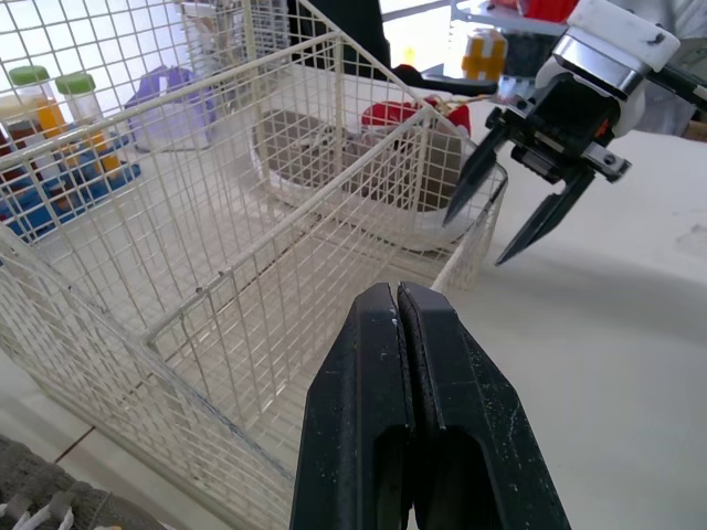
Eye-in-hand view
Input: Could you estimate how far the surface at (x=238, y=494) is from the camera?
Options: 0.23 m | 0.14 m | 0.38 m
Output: 0.23 m
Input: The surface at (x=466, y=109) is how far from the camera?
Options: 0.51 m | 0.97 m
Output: 0.51 m
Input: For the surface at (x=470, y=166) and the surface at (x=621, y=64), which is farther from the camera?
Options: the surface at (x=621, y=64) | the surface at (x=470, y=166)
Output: the surface at (x=470, y=166)
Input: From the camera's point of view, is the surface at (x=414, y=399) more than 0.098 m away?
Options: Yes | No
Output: No
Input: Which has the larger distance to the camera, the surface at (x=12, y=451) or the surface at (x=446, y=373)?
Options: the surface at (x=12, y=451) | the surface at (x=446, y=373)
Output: the surface at (x=12, y=451)
